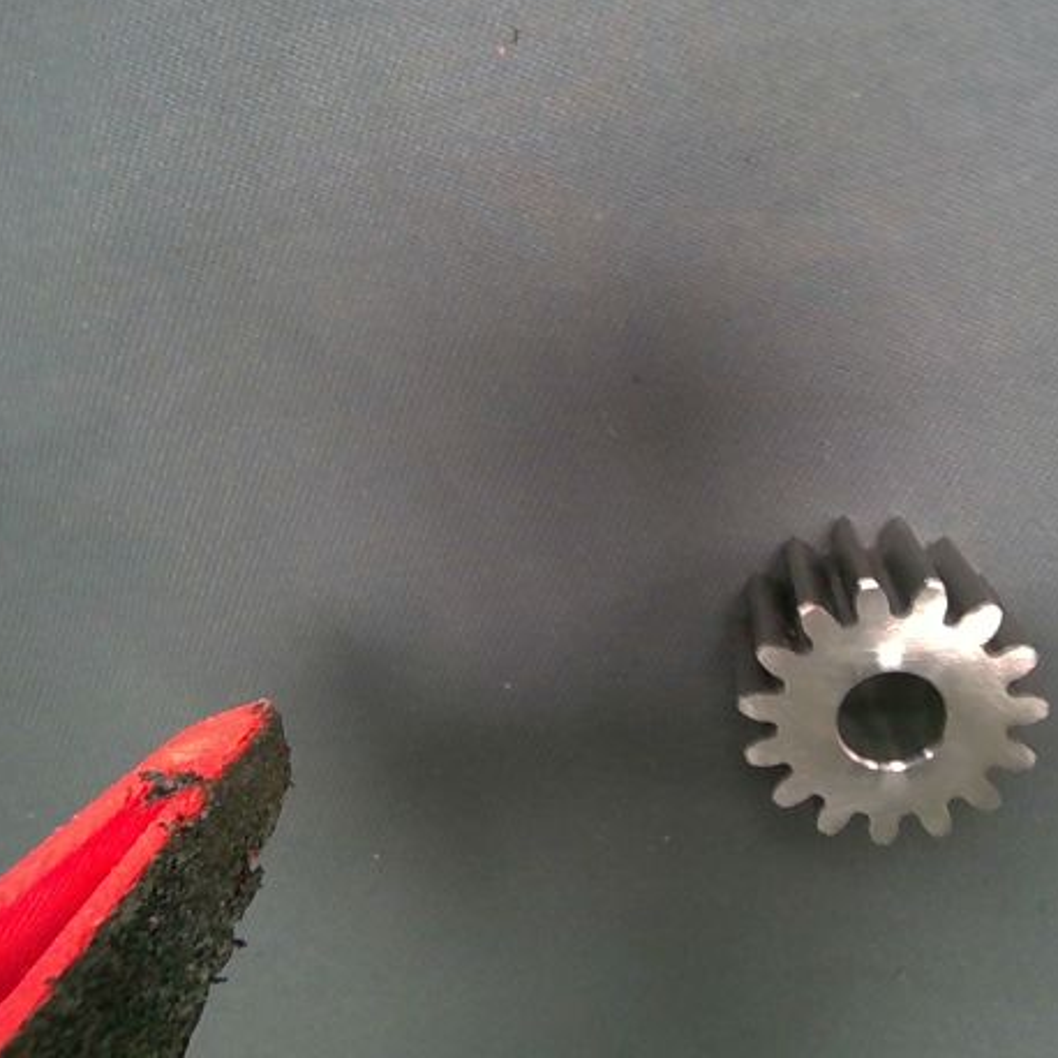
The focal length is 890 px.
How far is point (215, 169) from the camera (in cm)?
11.3
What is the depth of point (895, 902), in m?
0.145
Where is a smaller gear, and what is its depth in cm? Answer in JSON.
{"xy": [888, 654], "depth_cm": 10.7}
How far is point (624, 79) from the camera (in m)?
0.107
